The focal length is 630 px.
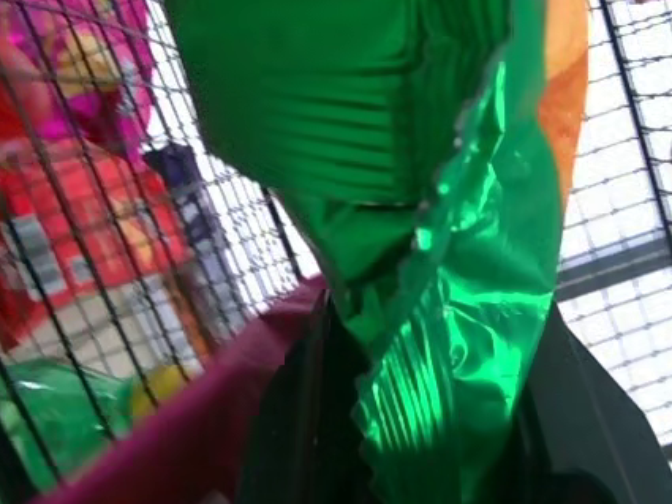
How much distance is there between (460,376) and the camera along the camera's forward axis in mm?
59

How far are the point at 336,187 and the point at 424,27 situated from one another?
0.017m

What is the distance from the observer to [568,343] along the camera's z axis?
6.6 centimetres

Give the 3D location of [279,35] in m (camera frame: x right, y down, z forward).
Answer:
(-0.005, -0.021, 0.059)

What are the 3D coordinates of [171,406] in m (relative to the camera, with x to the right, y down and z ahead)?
(-0.023, 0.022, 0.091)

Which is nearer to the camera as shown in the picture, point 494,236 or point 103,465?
point 494,236

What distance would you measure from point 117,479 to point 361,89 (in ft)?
0.187

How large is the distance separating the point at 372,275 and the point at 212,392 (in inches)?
1.63

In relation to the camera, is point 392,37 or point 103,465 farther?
point 103,465

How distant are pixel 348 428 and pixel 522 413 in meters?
0.017

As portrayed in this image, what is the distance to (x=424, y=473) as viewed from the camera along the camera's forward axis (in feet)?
0.200

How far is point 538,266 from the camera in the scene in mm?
60

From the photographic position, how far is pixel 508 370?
0.060 m

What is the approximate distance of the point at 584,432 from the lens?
0.058 metres

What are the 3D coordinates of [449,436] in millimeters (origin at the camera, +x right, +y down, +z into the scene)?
(11, 18, 60)

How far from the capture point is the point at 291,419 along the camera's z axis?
0.062 m

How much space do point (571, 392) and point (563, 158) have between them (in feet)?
0.076

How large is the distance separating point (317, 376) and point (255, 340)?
4.1 cm

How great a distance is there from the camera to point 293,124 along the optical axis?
61 millimetres

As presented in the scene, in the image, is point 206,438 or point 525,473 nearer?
point 525,473

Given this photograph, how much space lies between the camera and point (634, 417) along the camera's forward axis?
0.061 meters
